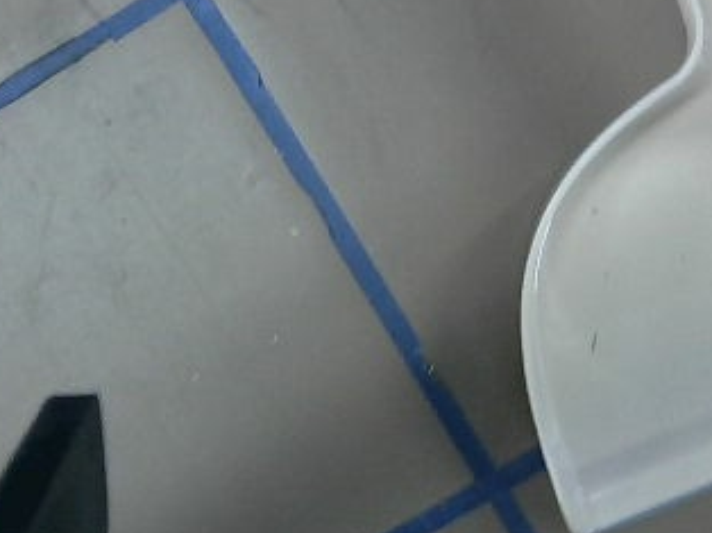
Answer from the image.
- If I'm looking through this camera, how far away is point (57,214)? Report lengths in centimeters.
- About 42.8 cm.
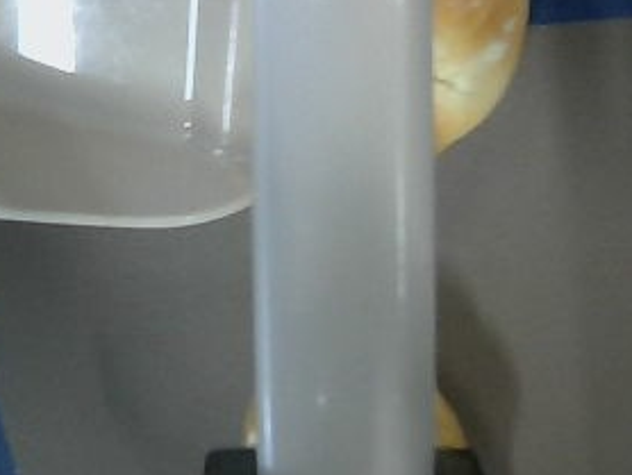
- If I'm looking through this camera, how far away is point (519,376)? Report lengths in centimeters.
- About 29.6 cm.
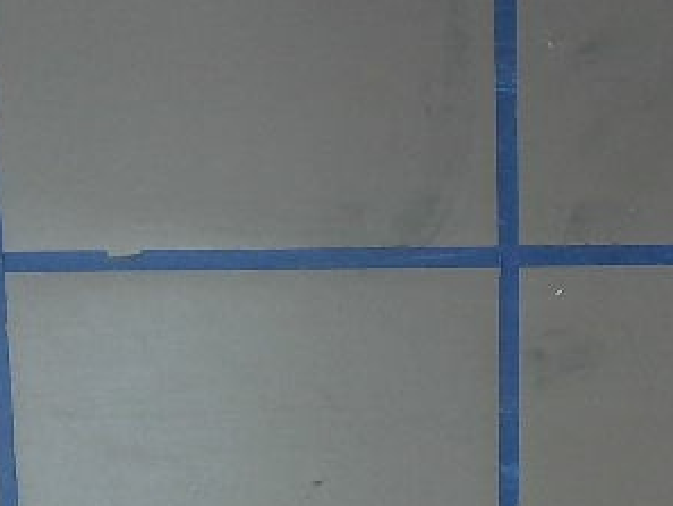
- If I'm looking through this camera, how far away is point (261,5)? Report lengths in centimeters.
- About 49.9 cm.
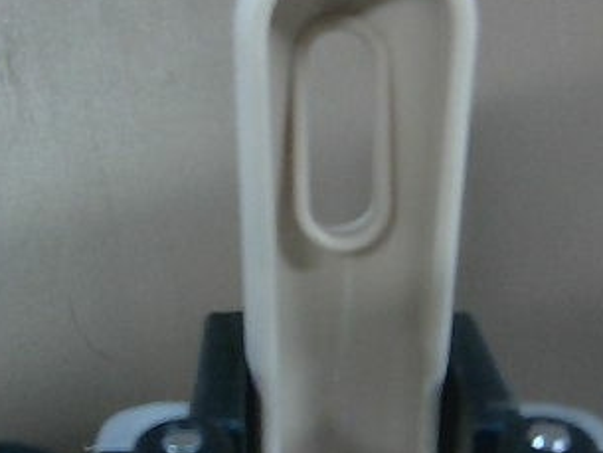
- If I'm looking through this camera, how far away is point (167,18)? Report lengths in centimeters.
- About 23.0 cm.
